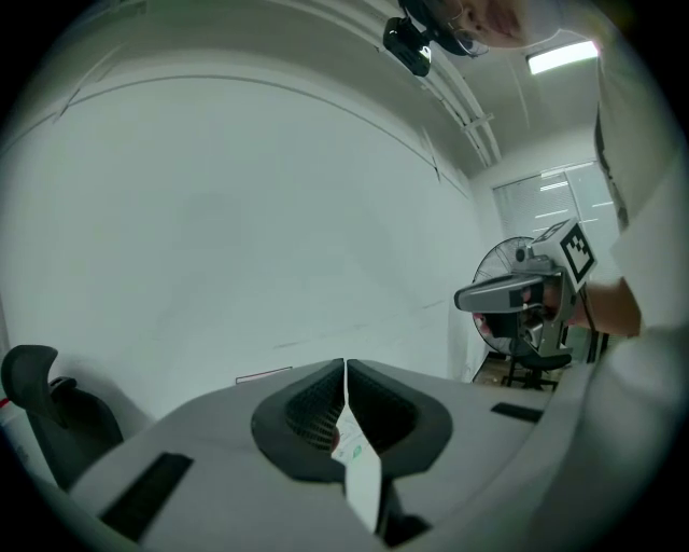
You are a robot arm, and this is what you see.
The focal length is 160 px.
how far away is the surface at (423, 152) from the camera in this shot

Depth: 105.6 centimetres.

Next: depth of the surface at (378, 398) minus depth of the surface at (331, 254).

-46.4 centimetres.

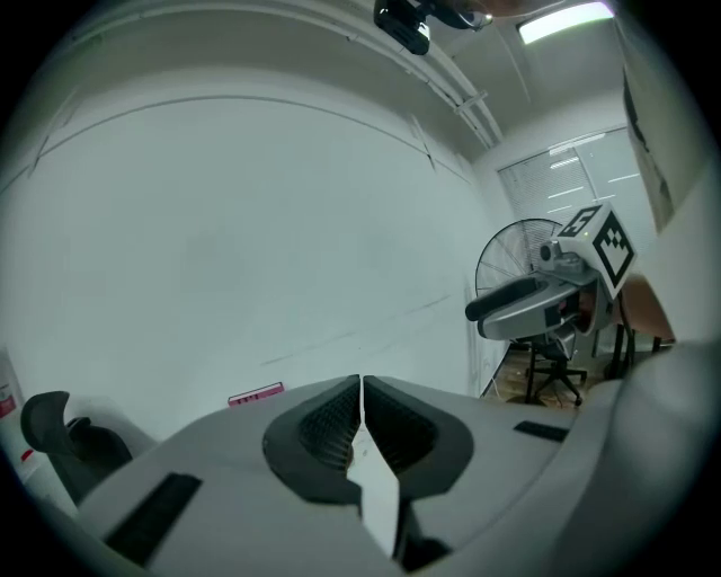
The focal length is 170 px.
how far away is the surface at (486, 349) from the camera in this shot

Depth: 122.5 centimetres.

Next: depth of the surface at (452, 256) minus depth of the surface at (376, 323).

38.5 centimetres.

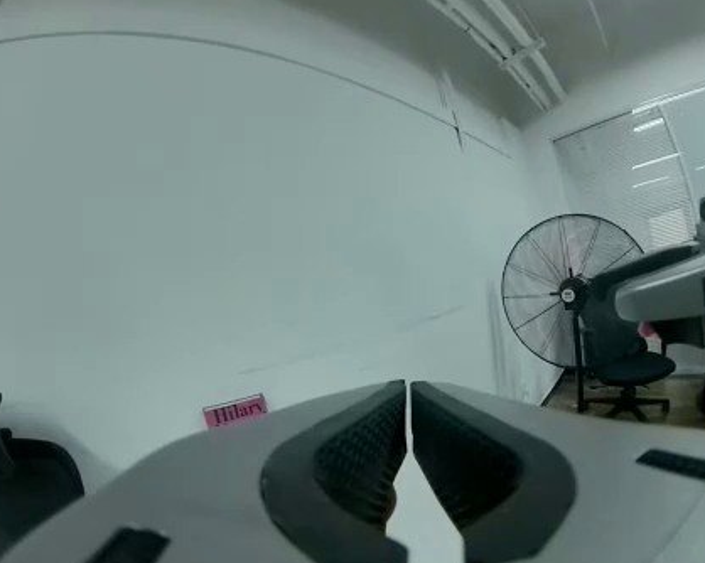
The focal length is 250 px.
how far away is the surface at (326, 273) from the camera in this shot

Depth: 82.4 centimetres.

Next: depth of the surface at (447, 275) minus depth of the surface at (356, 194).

20.8 centimetres.

